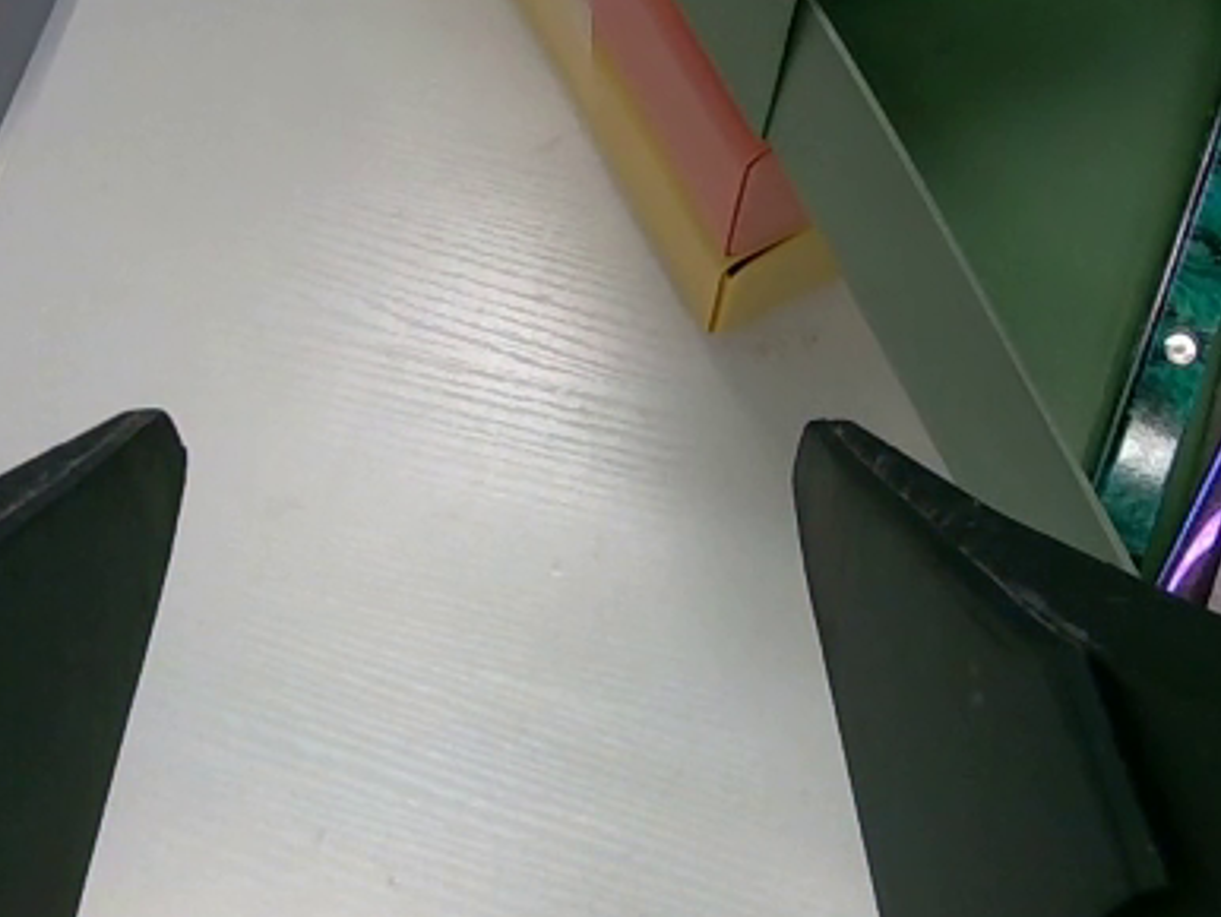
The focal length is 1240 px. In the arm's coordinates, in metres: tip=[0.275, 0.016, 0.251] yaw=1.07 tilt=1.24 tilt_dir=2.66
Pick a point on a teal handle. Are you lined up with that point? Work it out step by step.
Teal handle: at (1216, 248)
Going straight down, the gripper lands at: (545, 636)
Error right in the picture ≈ 0.136 m
Error up in the picture ≈ 0.058 m
Picture right, in the arm's axes = (cos(yaw), sin(yaw)) = (cos(1.07), sin(1.07)) = (0.480, 0.877)
Picture up, in the arm's axes = (-sin(yaw), cos(yaw)) = (-0.877, 0.480)
Move = error right × picture right + error up × picture up = 0.136 × (0.480, 0.877) + 0.058 × (-0.877, 0.480) = (0.014, 0.147) m
New position = tip + move = (0.275, 0.016) + (0.014, 0.147) = (0.289, 0.163) m
Distance to move = √(0.014² + 0.147²) = 0.148 m
Lined up (within 0.02 m)? 0.148 ≥ 0.02, so no
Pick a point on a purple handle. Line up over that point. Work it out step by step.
Purple handle: at (1209, 526)
Going straight down, the gripper lands at: (545, 636)
Error right in the picture ≈ 0.127 m
Error up in the picture ≈ 0.005 m
Picture right, in the arm's axes = (cos(yaw), sin(yaw)) = (cos(1.07), sin(1.07)) = (0.480, 0.877)
Picture up, in the arm's axes = (-sin(yaw), cos(yaw)) = (-0.877, 0.480)
Move = error right × picture right + error up × picture up = 0.127 × (0.480, 0.877) + 0.005 × (-0.877, 0.480) = (0.057, 0.114) m
New position = tip + move = (0.275, 0.016) + (0.057, 0.114) = (0.332, 0.130) m
Distance to move = √(0.057² + 0.114²) = 0.127 m
Already lined up (within 0.02 m)? 0.127 ≥ 0.02, so no
